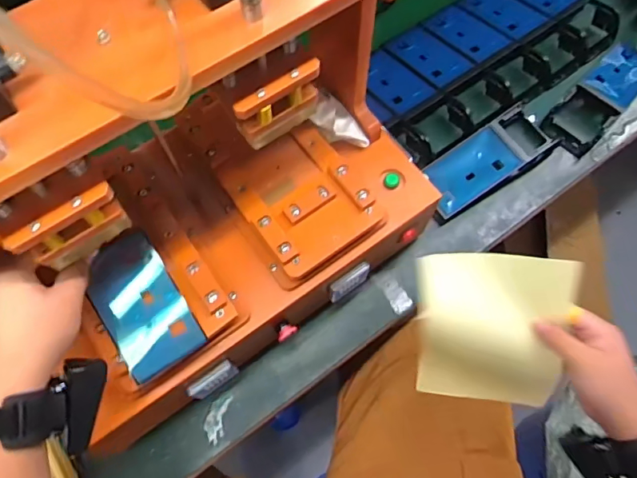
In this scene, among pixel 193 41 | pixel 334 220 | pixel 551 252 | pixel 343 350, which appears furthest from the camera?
pixel 551 252

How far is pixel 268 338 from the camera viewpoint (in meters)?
0.52

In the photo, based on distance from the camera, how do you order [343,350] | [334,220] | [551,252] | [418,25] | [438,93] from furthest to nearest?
[551,252] > [418,25] > [438,93] > [343,350] > [334,220]

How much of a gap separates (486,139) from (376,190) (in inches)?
8.88

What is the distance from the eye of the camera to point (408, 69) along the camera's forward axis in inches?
28.02

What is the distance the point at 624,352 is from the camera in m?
0.46

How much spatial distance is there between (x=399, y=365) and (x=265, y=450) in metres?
0.75

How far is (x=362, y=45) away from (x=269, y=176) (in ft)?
0.52

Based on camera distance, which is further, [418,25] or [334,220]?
[418,25]

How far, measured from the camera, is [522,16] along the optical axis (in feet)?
2.43

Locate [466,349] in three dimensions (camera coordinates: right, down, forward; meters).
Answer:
(0.172, 0.129, 0.547)

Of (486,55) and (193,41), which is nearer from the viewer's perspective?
(193,41)

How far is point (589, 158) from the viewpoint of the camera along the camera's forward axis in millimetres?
693

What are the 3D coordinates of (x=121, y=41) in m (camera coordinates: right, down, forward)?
(-0.125, -0.125, 0.299)

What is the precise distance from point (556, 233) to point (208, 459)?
0.94 meters

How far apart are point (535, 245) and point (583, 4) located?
1.817 feet

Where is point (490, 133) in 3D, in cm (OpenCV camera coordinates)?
(24.0, -14.7, 65.6)

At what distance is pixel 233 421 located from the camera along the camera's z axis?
0.55m

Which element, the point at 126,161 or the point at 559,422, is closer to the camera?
the point at 126,161

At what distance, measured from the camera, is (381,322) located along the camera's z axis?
0.60 meters

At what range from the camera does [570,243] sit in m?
1.11

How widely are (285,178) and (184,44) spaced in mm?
216

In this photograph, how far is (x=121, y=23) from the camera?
0.996ft
